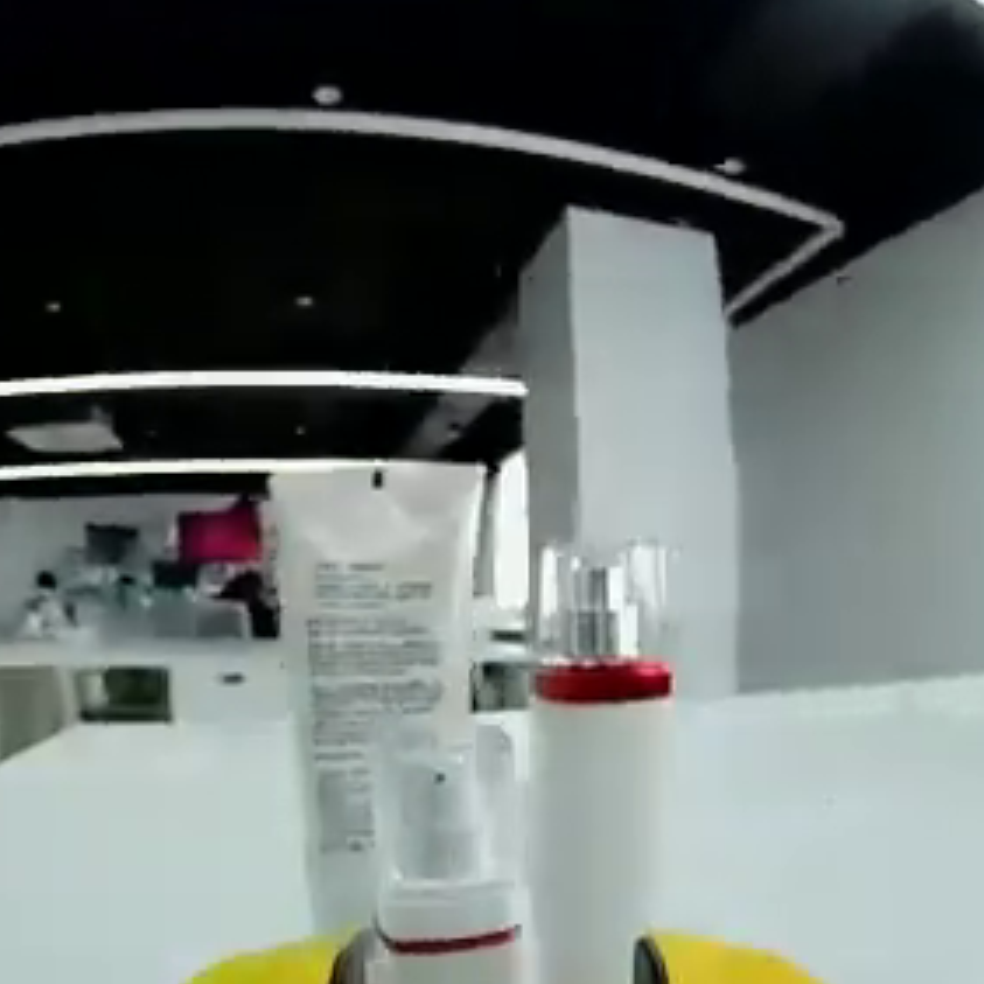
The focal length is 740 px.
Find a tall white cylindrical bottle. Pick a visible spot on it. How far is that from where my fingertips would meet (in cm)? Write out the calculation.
Where the fingertips would meet: at (466, 888), depth ≈ 12.4 cm
Tall white cylindrical bottle: at (604, 733), depth ≈ 20.8 cm
Forward = object depth − fingertip depth = 20.8 − 12.4 = 8.4 cm
Right of the fingertips ≈ 3.8 cm
Down from the fingertips ≈ -1.3 cm
Straight-line distance = √(forward² + right² + down²) = √(8.4² + 3.8² + (-1.3)²) = 9.3 cm
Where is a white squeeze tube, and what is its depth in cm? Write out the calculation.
Pixel: (369, 541)
Opposite edges: (295, 696), (467, 696)
Apparent size = 467 − 295 = 172 px
Real size ≈ 4.8 cm
Distance from the camera = focal length × real size / apparent size = 740 × 4.8 / 172 = 20.7 cm
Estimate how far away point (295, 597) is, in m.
0.201
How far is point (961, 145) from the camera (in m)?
2.171
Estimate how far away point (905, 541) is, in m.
2.793
